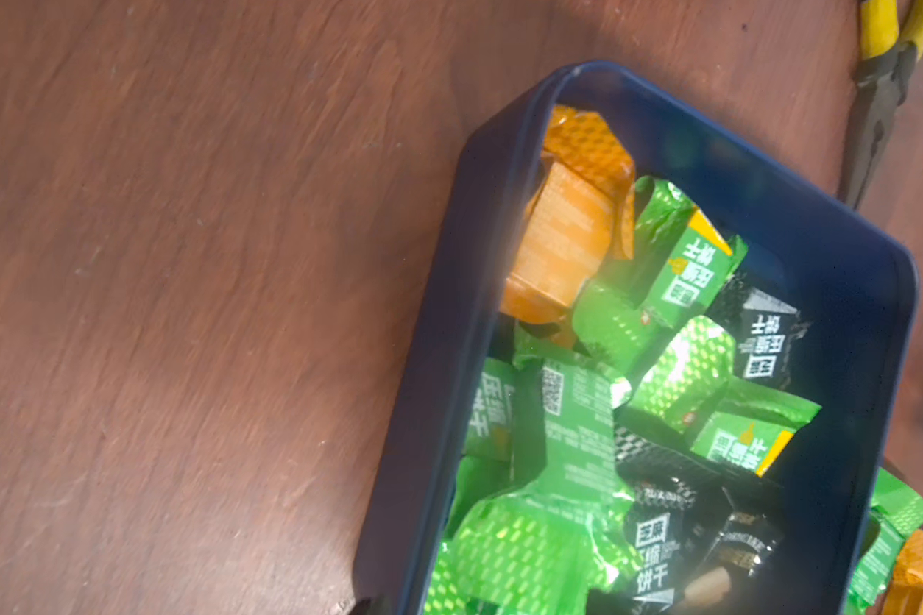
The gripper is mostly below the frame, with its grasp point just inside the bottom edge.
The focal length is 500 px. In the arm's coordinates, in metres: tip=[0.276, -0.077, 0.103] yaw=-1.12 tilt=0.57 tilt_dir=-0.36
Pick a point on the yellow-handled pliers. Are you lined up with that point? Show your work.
Yellow-handled pliers: pixel (893, 48)
Where the gripper would land: (435, 524)
Error right in the image ≈ 0.259 m
Error up in the image ≈ 0.169 m
Image right, in the arm's axes = (cos(yaw), sin(yaw)) = (cos(-1.12), sin(-1.12)) = (0.436, -0.900)
Image up, in the arm's axes = (-sin(yaw), cos(yaw)) = (0.900, 0.436)
Move = error right * image right + error up * image up = 0.259 * (0.436, -0.900) + 0.169 * (0.900, 0.436) = (0.265, -0.159) m
Goal = tip + move = (0.276, -0.077) + (0.265, -0.159) = (0.541, -0.236) m
Length of the move = sqrt(0.265^2 + (-0.159)^2) = 0.309 m
Lined up (within 0.02 m)? 0.309 >= 0.02, so no
